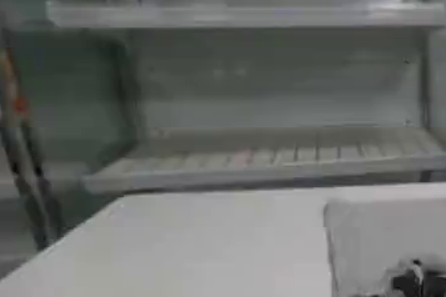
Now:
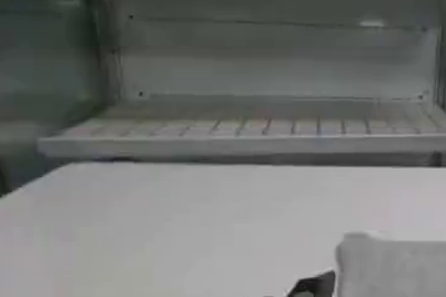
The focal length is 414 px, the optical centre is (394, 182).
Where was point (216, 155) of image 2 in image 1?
[231, 183]
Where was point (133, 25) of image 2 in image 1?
[153, 75]
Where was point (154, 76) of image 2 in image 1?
[172, 118]
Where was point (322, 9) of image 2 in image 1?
[316, 51]
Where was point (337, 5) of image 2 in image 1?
[329, 47]
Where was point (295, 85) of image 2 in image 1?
[295, 118]
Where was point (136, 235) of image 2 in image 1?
[187, 244]
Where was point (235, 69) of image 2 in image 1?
[242, 107]
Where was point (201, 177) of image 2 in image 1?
[227, 201]
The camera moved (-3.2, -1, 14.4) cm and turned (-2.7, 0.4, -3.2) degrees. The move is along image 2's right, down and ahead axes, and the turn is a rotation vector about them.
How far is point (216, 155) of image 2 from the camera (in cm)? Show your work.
Same point in image 1: (231, 183)
Lens distortion: small
Corrected for the turn = (231, 183) rotated by (2.7, -0.4, 3.2) degrees = (228, 154)
Disparity in x = 228 - 216 = 12 px
Pixels from centre = 228 - 394 = -166 px
Depth = (focal length × move right - pixels from centre × move ahead) / disparity = (414 × (-3.2) - (-166) × 14.4) / 12 = (-1324.8 - (-2390.4)) / 12 = 1065.6 / 12 = 88.8 cm
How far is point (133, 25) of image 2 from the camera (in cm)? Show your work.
Same point in image 1: (153, 75)
Lens distortion: small
Corrected for the turn = (153, 75) rotated by (2.7, -0.4, 3.2) degrees = (153, 40)
Disparity in x = 153 - 133 = 20 px
Pixels from centre = 153 - 394 = -241 px
Depth = (focal length × move right - pixels from centre × move ahead) / disparity = (414 × (-3.2) - (-241) × 14.4) / 20 = (-1324.8 - (-3470.4)) / 20 = 2145.6 / 20 = 107.3 cm
